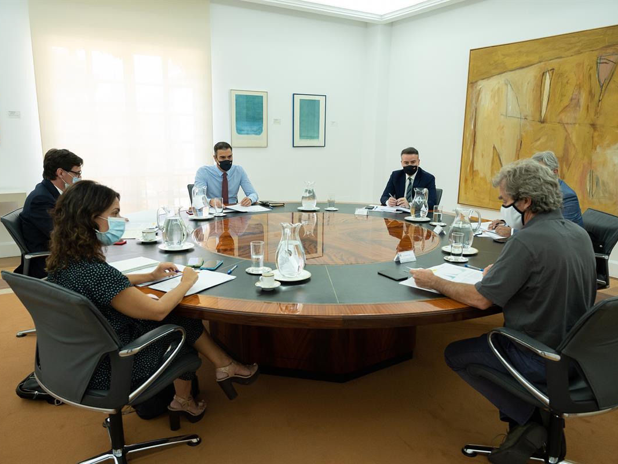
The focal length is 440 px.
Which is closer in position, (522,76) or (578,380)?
(578,380)

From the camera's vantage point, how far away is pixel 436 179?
6373mm

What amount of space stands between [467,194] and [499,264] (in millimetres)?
4413

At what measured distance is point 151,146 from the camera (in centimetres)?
567

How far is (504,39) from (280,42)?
2.89 m

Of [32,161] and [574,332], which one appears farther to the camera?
[32,161]

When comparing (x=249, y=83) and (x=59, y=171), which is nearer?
(x=59, y=171)

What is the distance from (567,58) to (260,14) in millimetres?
3777

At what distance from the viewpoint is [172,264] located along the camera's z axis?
206 centimetres

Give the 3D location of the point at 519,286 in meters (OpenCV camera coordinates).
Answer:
(0.82, 0.21, 1.74)

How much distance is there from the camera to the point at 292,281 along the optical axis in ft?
6.59

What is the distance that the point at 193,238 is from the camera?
2796 mm

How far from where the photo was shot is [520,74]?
512 cm

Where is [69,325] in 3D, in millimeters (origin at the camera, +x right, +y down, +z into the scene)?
(-827, 323, 1519)

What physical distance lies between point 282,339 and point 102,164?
157 inches

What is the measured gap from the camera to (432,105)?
20.5ft

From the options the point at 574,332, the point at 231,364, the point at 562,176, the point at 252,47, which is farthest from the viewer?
the point at 252,47

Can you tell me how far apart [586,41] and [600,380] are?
13.6ft

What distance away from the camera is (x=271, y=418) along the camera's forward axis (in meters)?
2.30

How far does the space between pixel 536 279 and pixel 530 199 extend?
1.07ft

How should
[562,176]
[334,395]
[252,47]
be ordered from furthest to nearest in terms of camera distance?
[252,47] > [562,176] > [334,395]

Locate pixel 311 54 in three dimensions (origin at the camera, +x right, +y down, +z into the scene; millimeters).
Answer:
(40, -2581, 6447)

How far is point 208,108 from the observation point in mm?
5906
